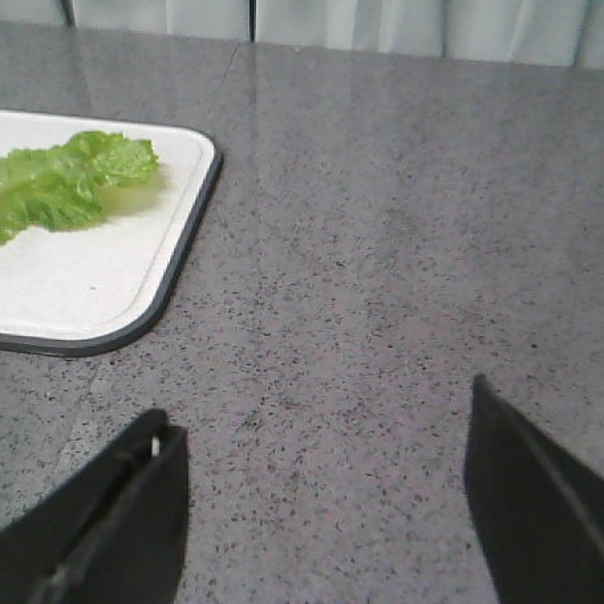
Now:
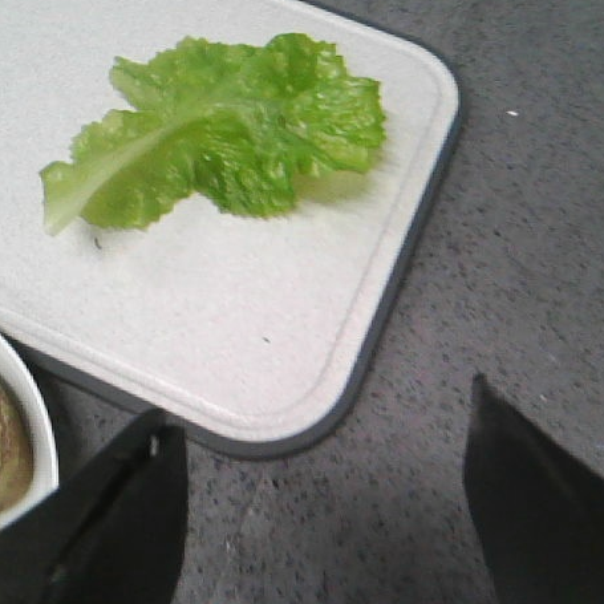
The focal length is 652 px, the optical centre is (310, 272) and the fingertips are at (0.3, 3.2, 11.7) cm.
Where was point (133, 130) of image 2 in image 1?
out of view
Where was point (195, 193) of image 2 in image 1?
[31, 225]
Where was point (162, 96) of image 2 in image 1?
out of view
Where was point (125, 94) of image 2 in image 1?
out of view
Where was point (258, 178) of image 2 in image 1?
[75, 207]
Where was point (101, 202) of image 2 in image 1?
out of view
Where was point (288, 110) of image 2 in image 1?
[89, 164]
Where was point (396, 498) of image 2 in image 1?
[199, 352]
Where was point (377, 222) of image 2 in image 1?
[166, 217]
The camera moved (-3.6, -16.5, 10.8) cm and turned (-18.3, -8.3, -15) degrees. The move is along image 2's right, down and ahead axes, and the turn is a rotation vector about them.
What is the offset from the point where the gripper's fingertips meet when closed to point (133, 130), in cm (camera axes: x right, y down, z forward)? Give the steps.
Match in image 1: out of view, so can't triangulate
Estimated depth ≈ 29.2 cm
Right of the camera = (x - centre x) × depth / focal length = (133 - 310) × 29.2 / 652 = -7.9 cm
Down from the camera = (y - centre y) × depth / focal length = (130 - 272) × 29.2 / 652 = -6.4 cm
Offset = (right, down, depth) - fingertips = (-7.9, -6.4, 29.2) - (0.3, 3.2, 11.7) = (-8.2, -9.6, 17.5) cm
Between the fingers? no
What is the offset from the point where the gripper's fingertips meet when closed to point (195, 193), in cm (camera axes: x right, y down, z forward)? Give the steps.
Match in image 1: (31, 225)
Lens distortion: small
Corrected for the turn = (31, 225) rotated by (18.3, 8.3, 15) degrees = (166, -51)
Shift in y = -51 - 193 = -244 px
Pixels from centre = -51 - 272 = -323 px
Depth = (focal length × move down - pixels from centre × move ahead) / shift = (652 × (-16.5) - (-323) × 10.8) / (-244) = (-10758 - (-3488.4)) / (-244) = -7269.6 / (-244) = 29.8 cm
Right of the camera = (x - centre x) × depth / focal length = (195 - 310) × 29.8 / 652 = -5.3 cm
Down from the camera = (y - centre y) × depth / focal length = (193 - 272) × 29.8 / 652 = -3.6 cm
Offset = (right, down, depth) - fingertips = (-5.3, -3.6, 29.8) - (0.3, 3.2, 11.7) = (-5.6, -6.8, 18.1) cm
Between the fingers? no
